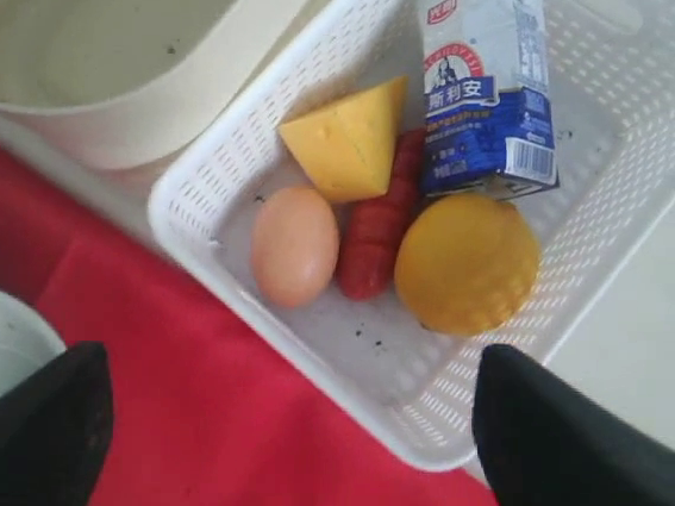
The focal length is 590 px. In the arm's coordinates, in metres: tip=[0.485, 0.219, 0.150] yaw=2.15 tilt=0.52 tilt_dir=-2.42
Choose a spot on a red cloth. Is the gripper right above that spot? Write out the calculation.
Red cloth: at (229, 442)
Spot straight below the gripper: (309, 358)
Offset right in the picture ≈ -0.039 m
Offset up in the picture ≈ -0.044 m
Picture right, in the arm's axes = (cos(yaw), sin(yaw)) = (cos(2.15), sin(2.15)) = (-0.547, 0.837)
Picture up, in the arm's axes = (-sin(yaw), cos(yaw)) = (-0.837, -0.547)
Move = offset right × picture right + offset up × picture up = -0.039 × (-0.547, 0.837) + (-0.044) × (-0.837, -0.547) = (0.058, -0.009) m
New position = tip + move = (0.485, 0.219) + (0.058, -0.009) = (0.543, 0.210) m
Distance to move = √(0.058² + (-0.009)²) = 0.059 m
Lined up (within 0.02 m)? 0.059 ≥ 0.02, so no
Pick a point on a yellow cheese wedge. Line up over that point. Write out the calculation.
Yellow cheese wedge: at (339, 143)
Spot straight below the gripper: (309, 358)
Offset right in the picture ≈ 0.011 m
Offset up in the picture ≈ 0.090 m
Picture right, in the arm's axes = (cos(yaw), sin(yaw)) = (cos(2.15), sin(2.15)) = (-0.547, 0.837)
Picture up, in the arm's axes = (-sin(yaw), cos(yaw)) = (-0.837, -0.547)
Move = offset right × picture right + offset up × picture up = 0.011 × (-0.547, 0.837) + 0.090 × (-0.837, -0.547) = (-0.081, -0.040) m
New position = tip + move = (0.485, 0.219) + (-0.081, -0.040) = (0.404, 0.179) m
Distance to move = √((-0.081)² + (-0.040)²) = 0.090 m
Lined up before the move (within 0.02 m)? 0.090 ≥ 0.02, so no
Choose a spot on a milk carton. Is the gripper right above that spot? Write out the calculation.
Milk carton: at (482, 22)
Spot straight below the gripper: (309, 358)
Offset right in the picture ≈ 0.070 m
Offset up in the picture ≈ 0.140 m
Picture right, in the arm's axes = (cos(yaw), sin(yaw)) = (cos(2.15), sin(2.15)) = (-0.547, 0.837)
Picture up, in the arm's axes = (-sin(yaw), cos(yaw)) = (-0.837, -0.547)
Move = offset right × picture right + offset up × picture up = 0.070 × (-0.547, 0.837) + 0.140 × (-0.837, -0.547) = (-0.155, -0.018) m
New position = tip + move = (0.485, 0.219) + (-0.155, -0.018) = (0.330, 0.201) m
Distance to move = √((-0.155)² + (-0.018)²) = 0.156 m
Lined up (within 0.02 m)? 0.156 ≥ 0.02, so no
